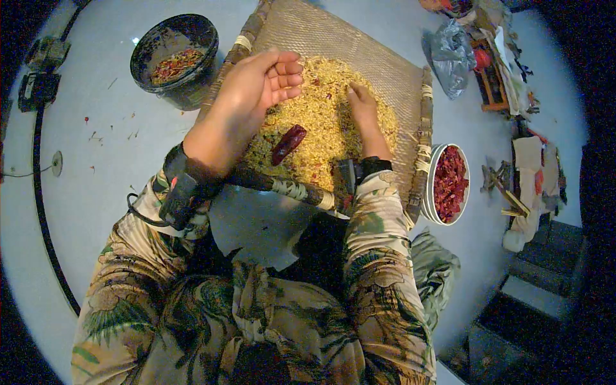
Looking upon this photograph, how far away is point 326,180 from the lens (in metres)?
0.453

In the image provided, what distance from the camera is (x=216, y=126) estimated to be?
175 mm

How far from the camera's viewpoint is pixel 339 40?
1.444 ft

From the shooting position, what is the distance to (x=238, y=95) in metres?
0.177

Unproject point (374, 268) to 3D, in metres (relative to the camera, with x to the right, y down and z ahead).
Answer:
(0.114, 0.112, 0.253)

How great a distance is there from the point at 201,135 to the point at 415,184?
1.635 ft

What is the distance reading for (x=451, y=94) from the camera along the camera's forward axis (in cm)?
88.2

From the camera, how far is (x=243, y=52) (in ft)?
1.021

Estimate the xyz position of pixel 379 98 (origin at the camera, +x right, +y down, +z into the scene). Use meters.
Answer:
(0.250, -0.272, 0.498)

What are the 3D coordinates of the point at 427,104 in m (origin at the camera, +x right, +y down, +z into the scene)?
(0.407, -0.265, 0.467)

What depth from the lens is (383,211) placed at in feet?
0.986

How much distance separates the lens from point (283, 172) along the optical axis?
443 mm

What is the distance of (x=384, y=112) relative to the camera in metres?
0.482

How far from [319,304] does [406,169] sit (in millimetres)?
427
